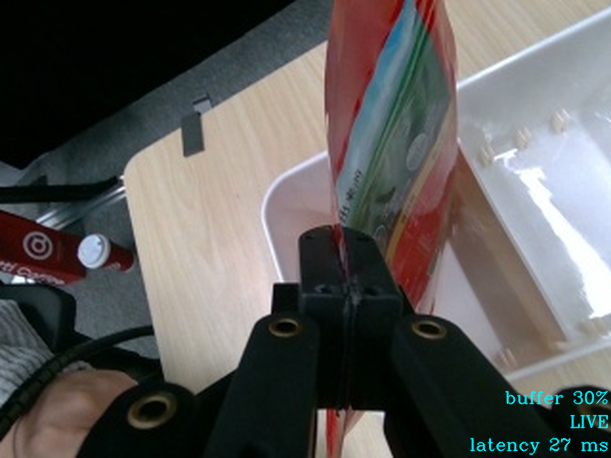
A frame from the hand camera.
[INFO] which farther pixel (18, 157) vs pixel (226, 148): Pixel (18, 157)
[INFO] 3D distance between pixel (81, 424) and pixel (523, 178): 30.5 cm
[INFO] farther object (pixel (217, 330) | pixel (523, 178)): Pixel (217, 330)
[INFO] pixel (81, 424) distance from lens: 20.9 cm
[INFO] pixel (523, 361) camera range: 25.4 cm
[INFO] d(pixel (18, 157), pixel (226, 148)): 113.1 cm
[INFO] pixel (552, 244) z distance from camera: 26.9 cm
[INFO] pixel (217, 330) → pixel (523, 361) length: 21.7 cm
